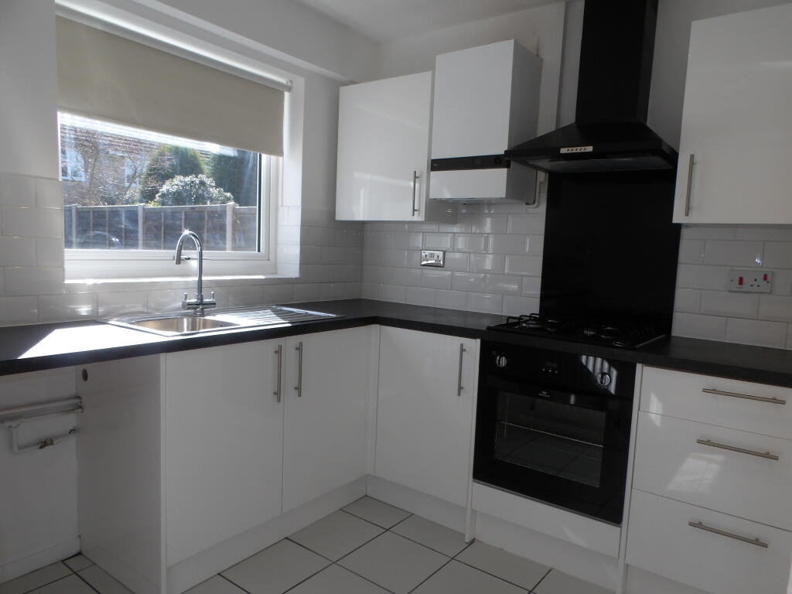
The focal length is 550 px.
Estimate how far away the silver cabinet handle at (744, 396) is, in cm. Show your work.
Edges: (702, 389), (786, 402)
Physical size ≈ 26.4 cm
Size in pixels = √((786 − 702)² + (402 − 389)²) = 85 px
Depth = focal length × physical size / size in pixels = 550 × 26.4 / 85 = 170.8 cm
